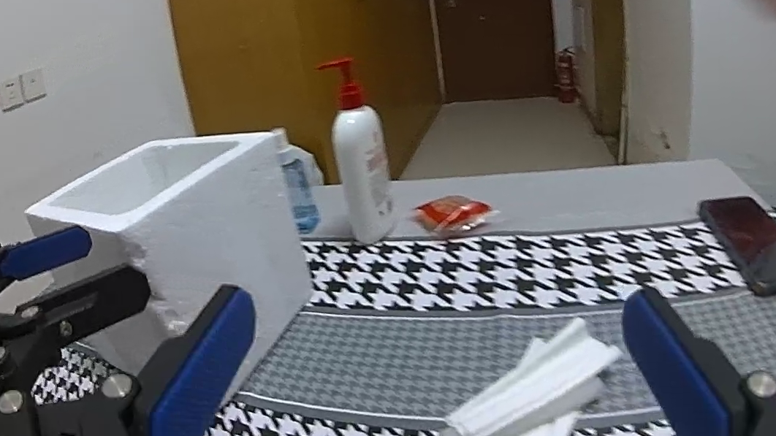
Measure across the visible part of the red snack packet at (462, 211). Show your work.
Actual size: about 7.6 cm
Edges: (422, 224), (487, 204)
Apparent size = sqrt((487 - 422)^2 + (224 - 204)^2) = 68 px
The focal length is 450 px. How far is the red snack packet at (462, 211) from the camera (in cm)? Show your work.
Distance from the camera = focal length * actual size / apparent size = 450 * 7.6 / 68 = 50.3 cm
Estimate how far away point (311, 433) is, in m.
0.25
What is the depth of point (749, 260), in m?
0.33
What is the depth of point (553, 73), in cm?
382.8
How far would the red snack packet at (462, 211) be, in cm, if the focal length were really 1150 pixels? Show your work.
Distance from the camera = focal length * actual size / apparent size = 1150 * 7.6 / 68 = 128.5 cm
